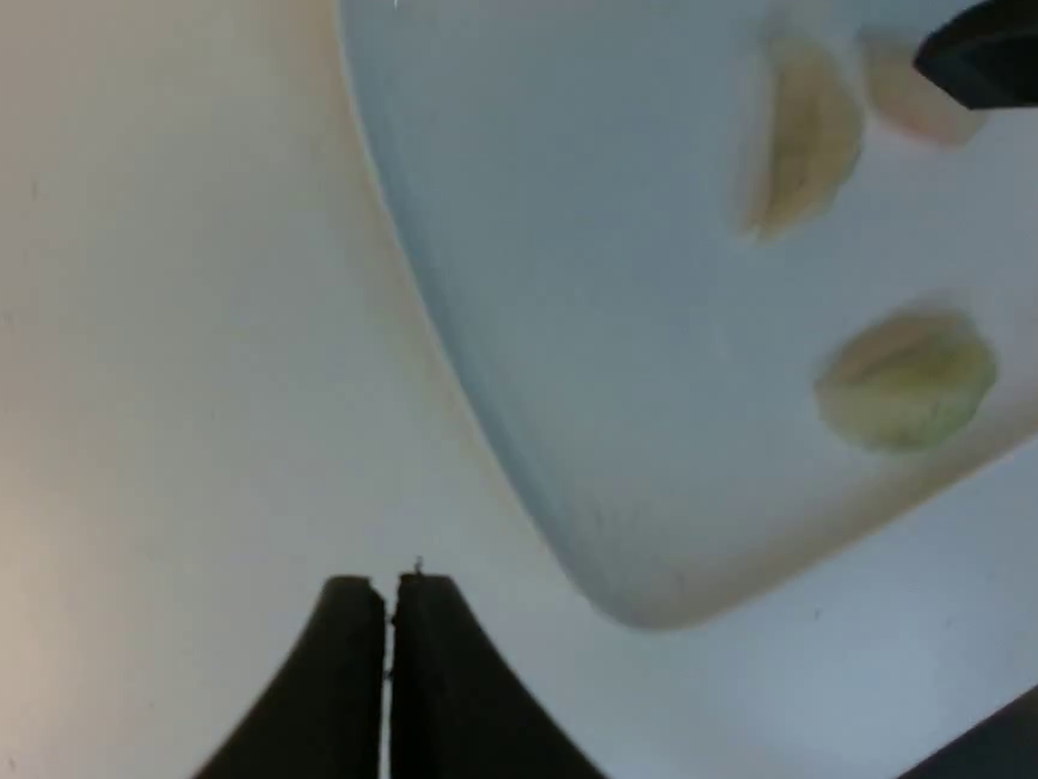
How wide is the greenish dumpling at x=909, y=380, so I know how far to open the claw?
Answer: About 5.6 cm.
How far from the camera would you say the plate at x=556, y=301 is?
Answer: About 33.3 cm.
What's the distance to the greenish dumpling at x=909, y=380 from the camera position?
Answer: About 34.2 cm.
